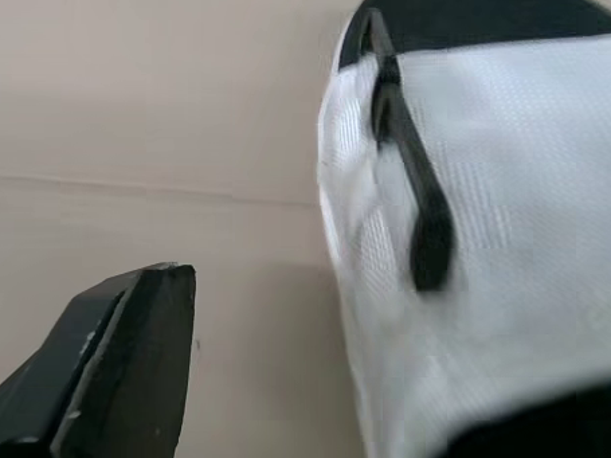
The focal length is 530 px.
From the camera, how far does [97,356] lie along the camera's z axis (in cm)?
6.5

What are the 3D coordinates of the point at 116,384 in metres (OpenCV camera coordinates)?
(-0.023, 0.019, 0.064)

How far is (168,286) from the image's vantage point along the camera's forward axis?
86 mm

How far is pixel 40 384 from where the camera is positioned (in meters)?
0.061

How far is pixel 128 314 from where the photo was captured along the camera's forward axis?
0.072m

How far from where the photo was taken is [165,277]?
3.34 inches

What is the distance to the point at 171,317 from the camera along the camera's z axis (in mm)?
85

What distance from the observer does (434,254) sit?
72mm

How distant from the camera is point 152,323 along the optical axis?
7.6cm

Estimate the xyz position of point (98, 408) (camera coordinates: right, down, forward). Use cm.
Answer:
(-2.4, 2.1, 6.0)

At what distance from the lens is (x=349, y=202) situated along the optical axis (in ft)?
0.325
